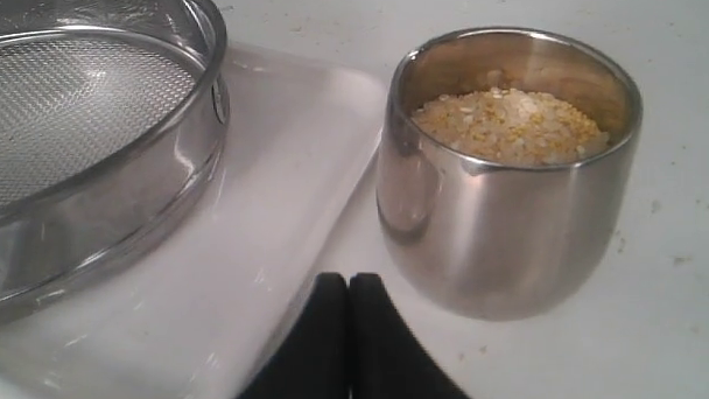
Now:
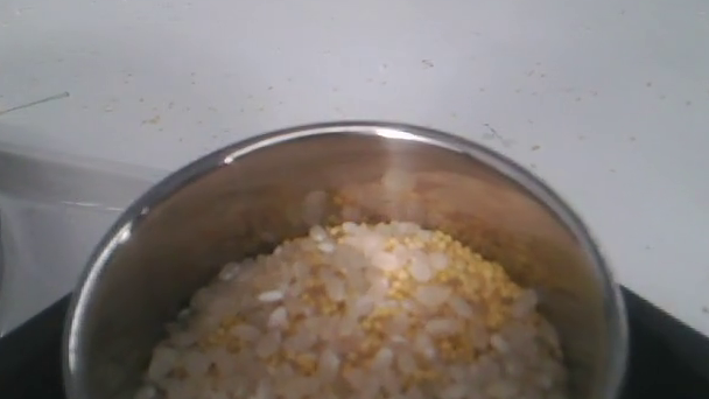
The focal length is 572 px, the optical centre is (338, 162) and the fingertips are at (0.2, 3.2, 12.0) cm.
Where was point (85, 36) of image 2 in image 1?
out of view
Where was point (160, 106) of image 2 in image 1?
[300, 20]
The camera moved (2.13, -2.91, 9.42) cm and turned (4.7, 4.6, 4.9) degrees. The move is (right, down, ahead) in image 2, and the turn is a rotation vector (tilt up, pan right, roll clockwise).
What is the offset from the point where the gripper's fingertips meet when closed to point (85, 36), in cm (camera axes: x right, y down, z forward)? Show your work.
Same point in image 1: out of view, so can't triangulate
Depth by eye ≈ 31.2 cm
Right of the camera ≈ -13.6 cm
Down from the camera ≈ -6.8 cm
From the fingertips = (right, down, depth) - fingertips = (-13.6, -6.8, 31.2) - (0.2, 3.2, 12.0) = (-13.8, -10.0, 19.2) cm
Would closing now pinch that exact spot? no
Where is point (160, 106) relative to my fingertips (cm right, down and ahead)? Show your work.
Same point in image 1: (300, 20)
Lens distortion: small
Without the rotation = (300, 20) rotated by (-4.7, -4.6, -4.9) degrees = (245, 73)
Disparity in x = 245 - 160 = 85 px
Pixels from centre = 245 - 338 = -93 px
Depth = (focal length * move right - pixels from centre * move ahead) / disparity = (572 * 2.13 - (-93) * 9.42) / 85 = (1218.36 - (-876.06)) / 85 = 2094.42 / 85 = 24.6 cm
Right of the camera = (x - centre x) * depth / focal length = (160 - 338) * 24.6 / 572 = -7.7 cm
Down from the camera = (y - centre y) * depth / focal length = (106 - 162) * 24.6 / 572 = -2.4 cm
From the fingertips = (right, down, depth) - fingertips = (-7.7, -2.4, 24.6) - (0.2, 3.2, 12.0) = (-7.9, -5.6, 12.6) cm
Would closing now pinch that exact spot? no
